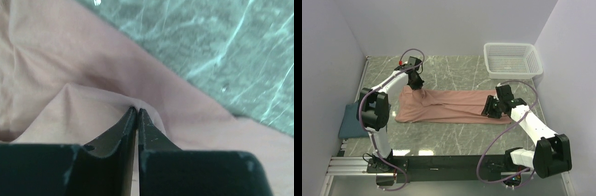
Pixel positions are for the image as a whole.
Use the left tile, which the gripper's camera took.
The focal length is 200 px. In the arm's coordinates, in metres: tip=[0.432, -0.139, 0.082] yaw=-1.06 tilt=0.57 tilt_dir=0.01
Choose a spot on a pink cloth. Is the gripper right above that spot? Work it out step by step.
Pink cloth: pixel (60, 68)
Spot straight below the gripper: (122, 82)
Offset right in the picture ≈ -0.057 m
Offset up in the picture ≈ 0.021 m
Picture right, in the arm's axes = (cos(yaw), sin(yaw)) = (cos(-1.06), sin(-1.06)) = (0.489, -0.872)
Picture up, in the arm's axes = (-sin(yaw), cos(yaw)) = (0.872, 0.489)
Move = offset right × picture right + offset up × picture up = -0.057 × (0.489, -0.872) + 0.021 × (0.872, 0.489) = (-0.010, 0.060) m
Target = tip + move = (0.432, -0.139) + (-0.010, 0.060) = (0.422, -0.079) m
Distance to move = √((-0.010)² + 0.060²) = 0.061 m
Lined up (within 0.02 m)? 0.061 ≥ 0.02, so no
